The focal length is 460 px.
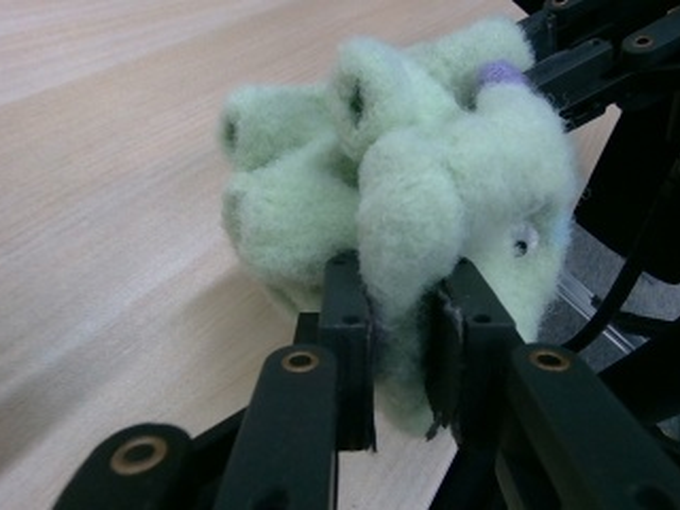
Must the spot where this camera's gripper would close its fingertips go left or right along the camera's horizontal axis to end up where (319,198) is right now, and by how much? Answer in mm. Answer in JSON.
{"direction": "left", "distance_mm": 18}

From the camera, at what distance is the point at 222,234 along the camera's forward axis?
0.163 metres

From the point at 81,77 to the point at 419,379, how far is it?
16.3 cm

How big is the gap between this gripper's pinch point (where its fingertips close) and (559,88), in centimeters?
7.4

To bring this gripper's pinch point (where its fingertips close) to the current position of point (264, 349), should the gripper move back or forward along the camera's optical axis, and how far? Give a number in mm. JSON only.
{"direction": "forward", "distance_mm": 36}

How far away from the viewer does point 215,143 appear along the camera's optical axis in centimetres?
18.1

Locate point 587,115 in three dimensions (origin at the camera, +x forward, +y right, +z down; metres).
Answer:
(0.136, 0.075, -0.042)

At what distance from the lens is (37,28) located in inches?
6.86

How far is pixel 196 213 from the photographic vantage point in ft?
0.534

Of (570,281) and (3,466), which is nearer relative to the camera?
(3,466)

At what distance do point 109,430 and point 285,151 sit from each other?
3.44 inches

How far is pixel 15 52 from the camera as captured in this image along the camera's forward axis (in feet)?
0.544

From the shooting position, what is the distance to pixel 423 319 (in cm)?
8.5

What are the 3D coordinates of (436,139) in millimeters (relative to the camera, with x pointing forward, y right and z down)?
(80, 17, -20)

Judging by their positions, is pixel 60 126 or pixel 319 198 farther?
pixel 60 126

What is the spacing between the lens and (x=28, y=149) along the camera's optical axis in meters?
0.150

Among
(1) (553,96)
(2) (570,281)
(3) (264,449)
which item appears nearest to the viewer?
(3) (264,449)

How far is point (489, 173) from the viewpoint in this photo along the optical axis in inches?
3.17

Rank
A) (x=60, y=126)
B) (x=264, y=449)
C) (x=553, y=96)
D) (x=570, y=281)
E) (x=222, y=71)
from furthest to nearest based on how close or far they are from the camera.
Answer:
1. (x=570, y=281)
2. (x=222, y=71)
3. (x=60, y=126)
4. (x=553, y=96)
5. (x=264, y=449)

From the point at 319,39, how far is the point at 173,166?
0.118 meters

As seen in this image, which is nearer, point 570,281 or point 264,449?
point 264,449

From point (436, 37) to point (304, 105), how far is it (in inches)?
8.73

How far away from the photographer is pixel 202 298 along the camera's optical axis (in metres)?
0.149

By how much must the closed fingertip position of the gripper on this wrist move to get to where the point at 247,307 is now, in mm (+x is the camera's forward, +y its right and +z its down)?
(40, -45, 10)

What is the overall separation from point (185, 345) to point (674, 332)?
354 mm

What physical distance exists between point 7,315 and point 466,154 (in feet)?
0.410

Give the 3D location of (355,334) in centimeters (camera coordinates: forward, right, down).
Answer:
(7.0, 0.2, 1.2)
